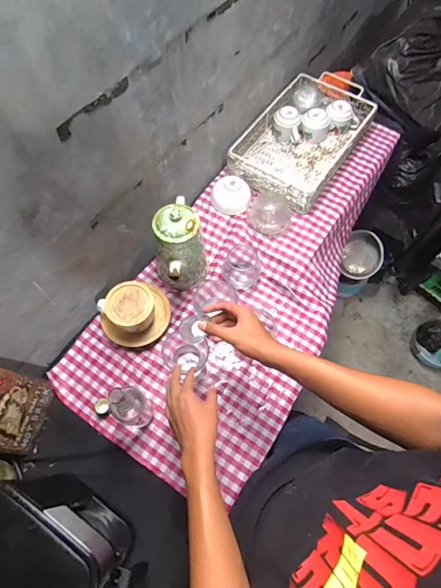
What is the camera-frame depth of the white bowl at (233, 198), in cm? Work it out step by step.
Edges: (209, 196), (251, 196)
True size across the view ≈ 11.0 cm
Size in the image = 251 − 209 = 42 px
Focal length ≈ 350 px
Distance = focal length × true size / size in the image = 350 × 11.0 / 42 = 91.7 cm
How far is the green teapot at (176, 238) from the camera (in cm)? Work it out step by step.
Edges: (176, 198), (193, 288)
True size across the view ≈ 20.6 cm
Size in the image = √((193 − 176)² + (288 − 198)²) = 92 px
Distance = focal length × true size / size in the image = 350 × 20.6 / 92 = 78.4 cm
